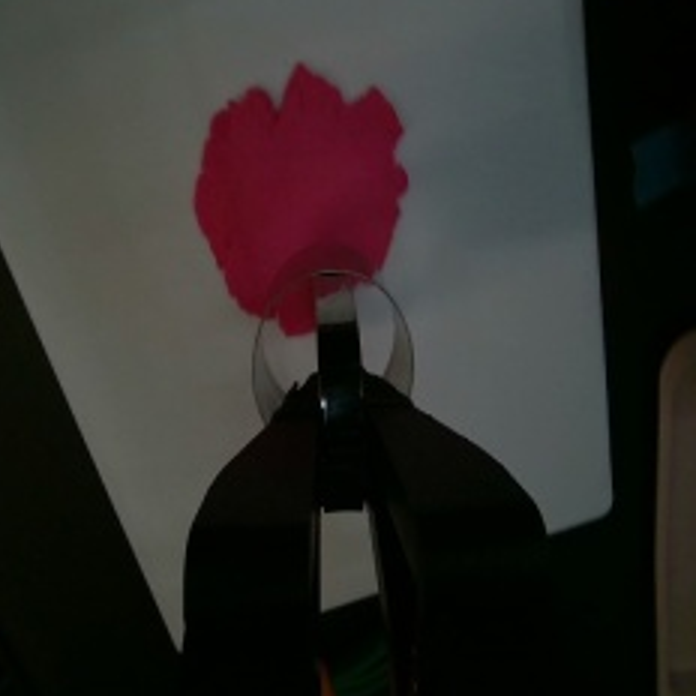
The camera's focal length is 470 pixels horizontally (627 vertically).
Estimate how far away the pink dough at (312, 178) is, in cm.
21.0
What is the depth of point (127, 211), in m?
0.215
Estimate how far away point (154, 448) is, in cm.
25.1
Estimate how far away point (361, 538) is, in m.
0.273
